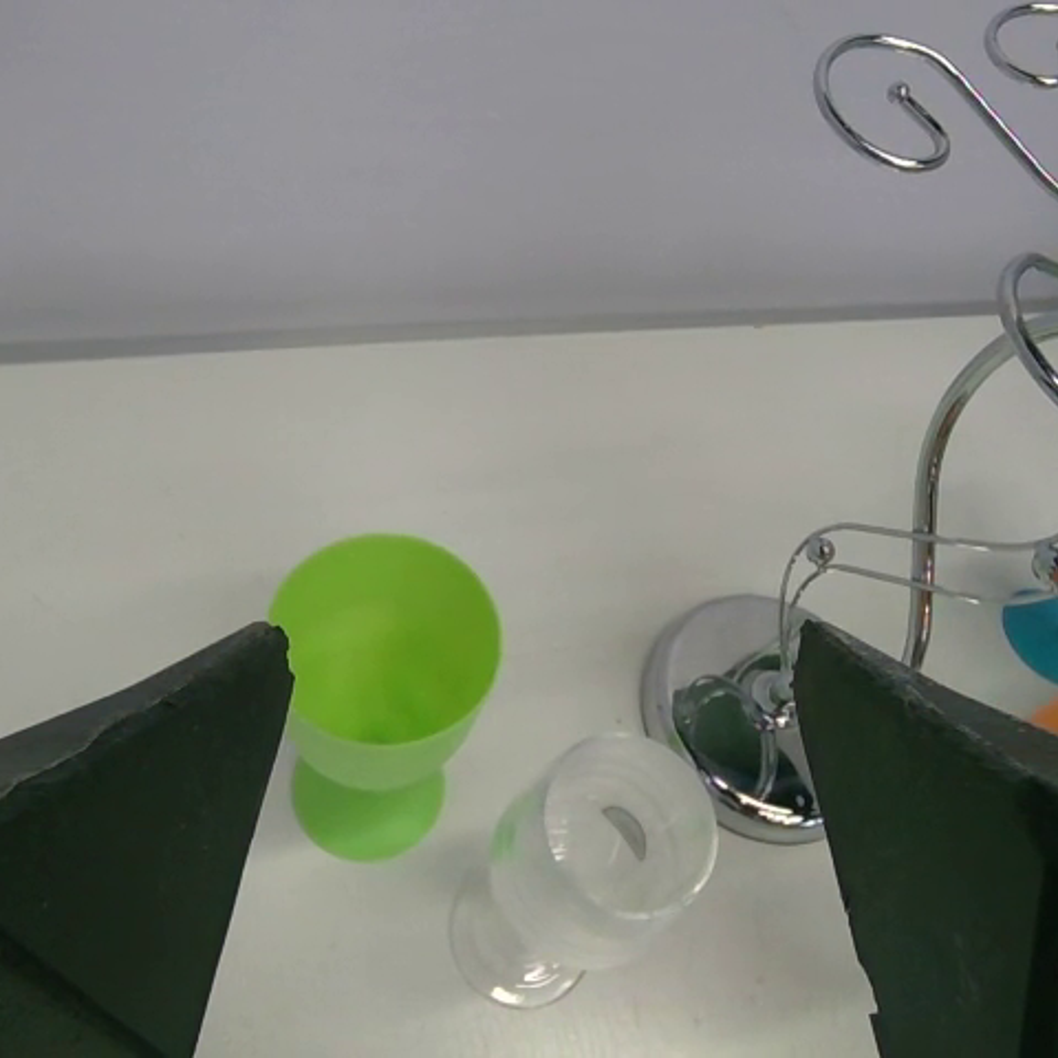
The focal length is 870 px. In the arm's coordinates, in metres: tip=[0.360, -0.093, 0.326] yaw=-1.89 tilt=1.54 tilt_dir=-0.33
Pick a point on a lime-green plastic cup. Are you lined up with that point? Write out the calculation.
Lime-green plastic cup: at (389, 618)
Spot straight below the gripper: (402, 985)
Gap right in the image ≈ -0.028 m
Gap up in the image ≈ 0.114 m
Image right, in the arm's axes = (cos(yaw), sin(yaw)) = (cos(-1.89), sin(-1.89)) = (-0.314, -0.949)
Image up, in the arm's axes = (-sin(yaw), cos(yaw)) = (0.949, -0.314)
Move = gap right * image right + gap up * image up = -0.028 * (-0.314, -0.949) + 0.114 * (0.949, -0.314) = (0.117, -0.009) m
New position = tip + move = (0.360, -0.093) + (0.117, -0.009) = (0.477, -0.102) m
Distance to move = sqrt(0.117^2 + (-0.009)^2) = 0.117 m
Lined up (within 0.02 m)? 0.117 >= 0.02, so no
